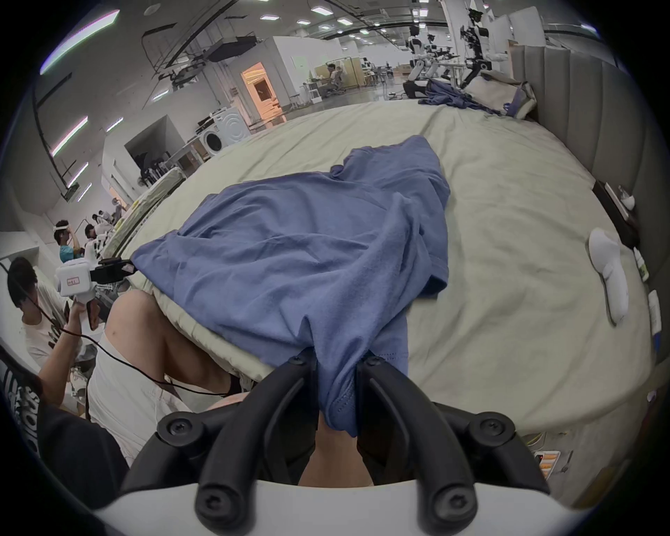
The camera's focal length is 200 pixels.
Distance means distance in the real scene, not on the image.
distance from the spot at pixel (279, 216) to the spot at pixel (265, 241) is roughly 7.0 cm
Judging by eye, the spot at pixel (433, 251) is 17.4 cm from the camera.
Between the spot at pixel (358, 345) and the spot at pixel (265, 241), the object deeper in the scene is the spot at pixel (265, 241).
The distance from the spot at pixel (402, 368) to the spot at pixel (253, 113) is 800.7 cm.
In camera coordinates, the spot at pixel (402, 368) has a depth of 13.3 cm.
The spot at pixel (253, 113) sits 517.5 cm from the camera.
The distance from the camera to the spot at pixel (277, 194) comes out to 33.4 cm.
